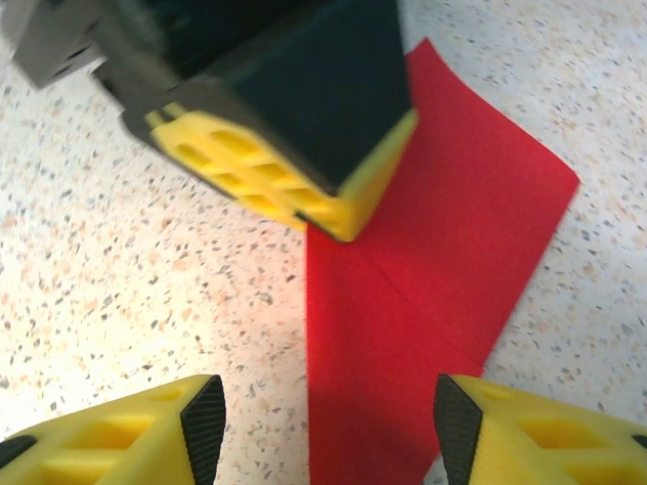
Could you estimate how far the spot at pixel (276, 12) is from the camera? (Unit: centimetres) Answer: 7.8 centimetres or so.
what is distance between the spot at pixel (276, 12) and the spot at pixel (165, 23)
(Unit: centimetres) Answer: My estimate is 2.5 centimetres.
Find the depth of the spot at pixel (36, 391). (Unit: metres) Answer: 0.136 metres, roughly.
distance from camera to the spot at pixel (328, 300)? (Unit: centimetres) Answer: Its depth is about 14.8 centimetres.
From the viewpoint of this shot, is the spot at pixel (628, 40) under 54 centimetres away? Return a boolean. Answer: true
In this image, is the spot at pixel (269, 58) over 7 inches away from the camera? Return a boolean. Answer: false
